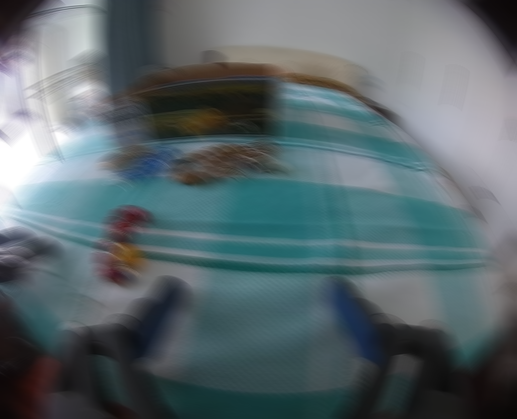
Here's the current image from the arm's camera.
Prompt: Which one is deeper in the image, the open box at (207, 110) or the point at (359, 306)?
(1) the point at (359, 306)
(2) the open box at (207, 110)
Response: 2

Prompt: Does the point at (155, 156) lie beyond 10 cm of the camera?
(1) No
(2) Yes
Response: 2

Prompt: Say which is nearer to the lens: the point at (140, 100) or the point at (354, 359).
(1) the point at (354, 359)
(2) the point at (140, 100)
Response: 1

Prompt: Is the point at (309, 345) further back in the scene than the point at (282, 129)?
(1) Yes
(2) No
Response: 2

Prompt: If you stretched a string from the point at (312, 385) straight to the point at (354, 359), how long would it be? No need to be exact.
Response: 3 cm

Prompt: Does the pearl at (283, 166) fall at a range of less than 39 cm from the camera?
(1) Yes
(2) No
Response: 1

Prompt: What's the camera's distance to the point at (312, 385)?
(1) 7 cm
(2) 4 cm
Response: 1

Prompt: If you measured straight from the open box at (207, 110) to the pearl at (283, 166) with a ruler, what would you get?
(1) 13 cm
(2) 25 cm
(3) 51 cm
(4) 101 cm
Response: 1

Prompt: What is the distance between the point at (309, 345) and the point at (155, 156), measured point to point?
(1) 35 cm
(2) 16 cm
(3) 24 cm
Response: 3

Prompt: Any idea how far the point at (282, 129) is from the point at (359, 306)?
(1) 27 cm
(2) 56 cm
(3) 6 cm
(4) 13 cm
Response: 1

